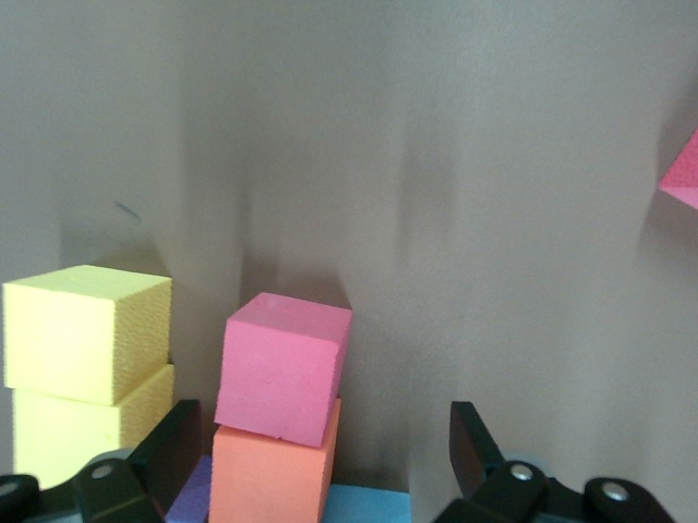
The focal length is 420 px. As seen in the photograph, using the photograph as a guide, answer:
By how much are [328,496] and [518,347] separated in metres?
0.157

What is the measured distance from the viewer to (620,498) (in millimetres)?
93

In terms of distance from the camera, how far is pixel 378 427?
279 millimetres

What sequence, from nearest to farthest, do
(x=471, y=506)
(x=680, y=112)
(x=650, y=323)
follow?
(x=471, y=506) → (x=680, y=112) → (x=650, y=323)

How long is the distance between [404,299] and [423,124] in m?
0.105

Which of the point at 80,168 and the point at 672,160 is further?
the point at 80,168

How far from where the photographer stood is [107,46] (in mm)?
254

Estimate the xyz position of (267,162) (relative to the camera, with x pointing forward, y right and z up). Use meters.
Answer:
(0.257, -0.052, 0.063)

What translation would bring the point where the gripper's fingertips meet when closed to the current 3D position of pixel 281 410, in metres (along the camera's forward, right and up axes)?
(0.052, -0.026, -0.012)

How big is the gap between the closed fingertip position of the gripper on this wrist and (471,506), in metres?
0.086

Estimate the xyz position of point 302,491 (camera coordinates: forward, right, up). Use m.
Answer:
(0.222, -0.026, -0.119)

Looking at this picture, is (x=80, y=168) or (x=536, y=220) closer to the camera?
(x=536, y=220)

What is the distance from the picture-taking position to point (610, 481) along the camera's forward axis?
9.9 cm

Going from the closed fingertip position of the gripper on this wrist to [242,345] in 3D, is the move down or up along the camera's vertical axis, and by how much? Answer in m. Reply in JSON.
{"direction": "up", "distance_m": 0.022}

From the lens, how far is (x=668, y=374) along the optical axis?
256 mm

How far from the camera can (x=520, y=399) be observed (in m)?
0.267

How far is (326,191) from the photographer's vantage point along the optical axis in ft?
0.842

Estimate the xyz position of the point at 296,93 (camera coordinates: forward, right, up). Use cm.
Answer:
(24.8, -3.3, 10.2)

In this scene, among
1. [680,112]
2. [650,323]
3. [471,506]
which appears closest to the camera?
[471,506]

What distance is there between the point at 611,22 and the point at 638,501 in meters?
0.240

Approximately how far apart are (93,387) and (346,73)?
0.225 m

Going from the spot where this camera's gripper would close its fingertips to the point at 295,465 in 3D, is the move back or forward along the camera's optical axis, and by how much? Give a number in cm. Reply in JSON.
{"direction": "forward", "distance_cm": 5.6}

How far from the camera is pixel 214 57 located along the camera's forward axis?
249mm

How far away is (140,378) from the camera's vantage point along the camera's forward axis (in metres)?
0.255

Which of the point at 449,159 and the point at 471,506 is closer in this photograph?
the point at 471,506

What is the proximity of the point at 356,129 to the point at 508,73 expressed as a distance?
0.091m

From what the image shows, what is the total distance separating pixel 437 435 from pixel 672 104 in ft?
0.781
